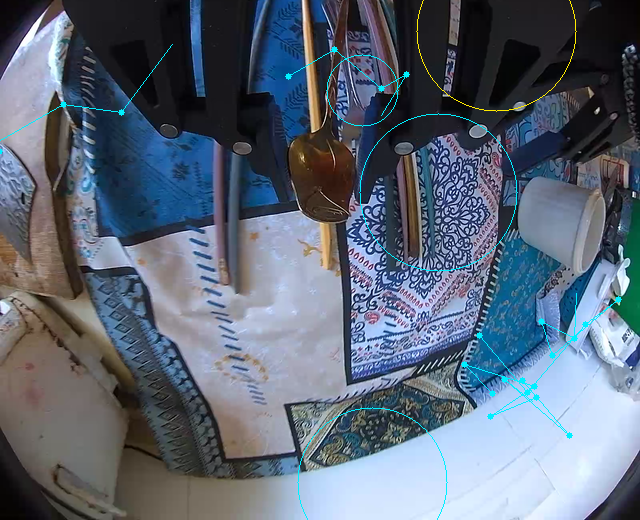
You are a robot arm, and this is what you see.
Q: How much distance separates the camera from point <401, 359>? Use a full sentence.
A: The distance between the camera and point <401, 359> comes out to 25 cm.
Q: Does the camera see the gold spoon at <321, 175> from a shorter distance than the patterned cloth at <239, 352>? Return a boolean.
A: true
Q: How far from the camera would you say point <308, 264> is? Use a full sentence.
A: The depth of point <308, 264> is 18 cm.
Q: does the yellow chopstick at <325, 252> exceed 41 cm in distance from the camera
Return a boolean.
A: false
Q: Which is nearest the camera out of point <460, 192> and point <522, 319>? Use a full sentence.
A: In the depth comparison of point <460, 192> and point <522, 319>, the closer one is point <460, 192>.
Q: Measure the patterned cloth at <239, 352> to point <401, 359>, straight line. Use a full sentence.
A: The straight-line distance between the patterned cloth at <239, 352> and point <401, 359> is 17 cm.
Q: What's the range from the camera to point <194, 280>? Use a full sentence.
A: The image puts point <194, 280> at a depth of 17 cm.
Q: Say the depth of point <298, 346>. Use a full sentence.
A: From where the picture was taken, point <298, 346> is about 21 cm away.
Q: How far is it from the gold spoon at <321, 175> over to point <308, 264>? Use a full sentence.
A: The Euclidean distance from the gold spoon at <321, 175> to point <308, 264> measures 9 cm.
